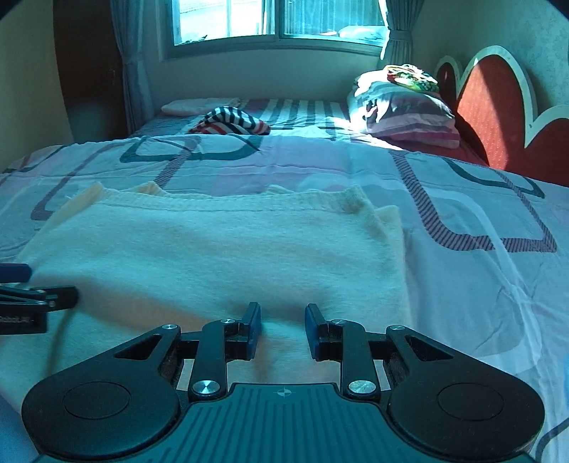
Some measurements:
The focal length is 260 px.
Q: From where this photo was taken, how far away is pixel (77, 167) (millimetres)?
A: 380 millimetres.
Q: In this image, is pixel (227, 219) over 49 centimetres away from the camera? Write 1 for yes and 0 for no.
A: 0
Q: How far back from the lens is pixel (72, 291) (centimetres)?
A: 16.4 centimetres.
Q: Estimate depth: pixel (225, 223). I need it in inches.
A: 9.3 inches.
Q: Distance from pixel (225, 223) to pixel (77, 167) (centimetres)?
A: 39.6 centimetres.
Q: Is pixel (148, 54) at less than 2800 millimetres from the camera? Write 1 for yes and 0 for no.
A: 1
